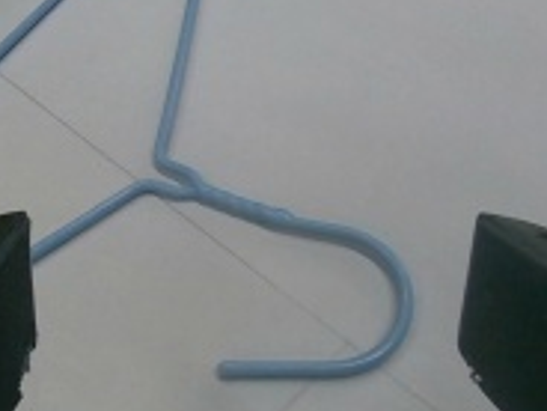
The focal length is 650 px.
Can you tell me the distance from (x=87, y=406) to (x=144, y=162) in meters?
0.091

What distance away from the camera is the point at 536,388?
3.39 inches

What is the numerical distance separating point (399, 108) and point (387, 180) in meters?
0.033

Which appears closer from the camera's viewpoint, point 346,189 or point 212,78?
point 346,189

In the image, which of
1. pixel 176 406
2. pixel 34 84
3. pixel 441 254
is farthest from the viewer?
pixel 34 84

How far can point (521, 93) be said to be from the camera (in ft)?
0.792

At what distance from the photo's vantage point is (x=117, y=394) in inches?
7.09

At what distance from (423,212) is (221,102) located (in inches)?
3.38

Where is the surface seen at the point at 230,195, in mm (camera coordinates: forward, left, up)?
(219, 15, 3)

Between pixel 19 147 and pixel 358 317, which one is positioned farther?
pixel 19 147

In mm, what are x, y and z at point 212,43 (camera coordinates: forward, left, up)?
(267, 26, 67)

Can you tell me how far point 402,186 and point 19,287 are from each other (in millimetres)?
154

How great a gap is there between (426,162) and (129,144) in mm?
105

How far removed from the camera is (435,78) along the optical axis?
24.8 centimetres

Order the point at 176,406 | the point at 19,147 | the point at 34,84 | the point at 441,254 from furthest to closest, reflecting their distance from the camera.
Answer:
1. the point at 34,84
2. the point at 19,147
3. the point at 441,254
4. the point at 176,406

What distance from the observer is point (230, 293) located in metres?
0.198

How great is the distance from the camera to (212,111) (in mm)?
244

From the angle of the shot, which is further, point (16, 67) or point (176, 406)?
point (16, 67)

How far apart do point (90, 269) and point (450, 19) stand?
0.171m

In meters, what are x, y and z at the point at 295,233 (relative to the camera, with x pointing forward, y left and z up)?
(0.210, -0.006, -0.009)

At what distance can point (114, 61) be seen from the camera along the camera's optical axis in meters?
0.264

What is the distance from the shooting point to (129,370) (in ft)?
0.605

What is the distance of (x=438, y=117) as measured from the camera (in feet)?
0.778
